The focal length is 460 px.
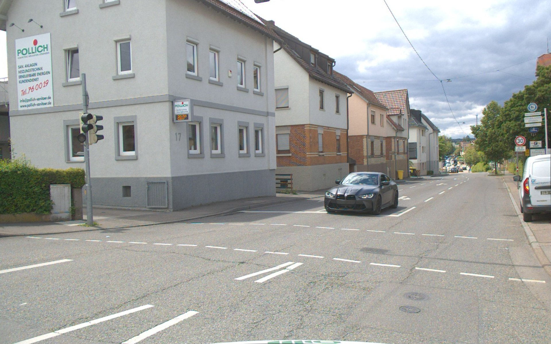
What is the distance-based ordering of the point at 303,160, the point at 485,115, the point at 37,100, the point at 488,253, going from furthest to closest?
the point at 485,115 → the point at 303,160 → the point at 37,100 → the point at 488,253

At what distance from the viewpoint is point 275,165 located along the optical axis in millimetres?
25742

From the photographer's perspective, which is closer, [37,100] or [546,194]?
[546,194]

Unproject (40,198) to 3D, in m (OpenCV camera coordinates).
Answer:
(-7.23, 0.84, 13.98)

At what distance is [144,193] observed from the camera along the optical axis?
1824cm

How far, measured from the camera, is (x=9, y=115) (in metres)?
25.8

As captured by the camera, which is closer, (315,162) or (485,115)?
(315,162)

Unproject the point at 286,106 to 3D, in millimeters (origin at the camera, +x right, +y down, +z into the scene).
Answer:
(446, -4107, 31757)

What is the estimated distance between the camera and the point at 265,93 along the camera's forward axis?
82.1 ft

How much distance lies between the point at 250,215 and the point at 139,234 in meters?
5.34

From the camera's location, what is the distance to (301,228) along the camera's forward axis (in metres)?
11.9

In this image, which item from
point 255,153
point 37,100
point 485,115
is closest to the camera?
point 37,100

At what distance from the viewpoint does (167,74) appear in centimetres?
1759

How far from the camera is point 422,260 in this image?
784cm

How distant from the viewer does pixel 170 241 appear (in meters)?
10.1

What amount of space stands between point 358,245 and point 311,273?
2.79 meters

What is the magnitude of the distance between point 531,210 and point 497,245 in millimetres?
4094

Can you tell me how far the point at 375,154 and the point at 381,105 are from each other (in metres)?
6.95

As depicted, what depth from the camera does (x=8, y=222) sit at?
13.5 m

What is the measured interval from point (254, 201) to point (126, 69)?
8342 millimetres

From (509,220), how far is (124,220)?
12.1 m

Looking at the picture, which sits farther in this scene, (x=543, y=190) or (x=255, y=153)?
(x=255, y=153)

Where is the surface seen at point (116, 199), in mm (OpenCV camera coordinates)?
(-6620, 1163, 18810)
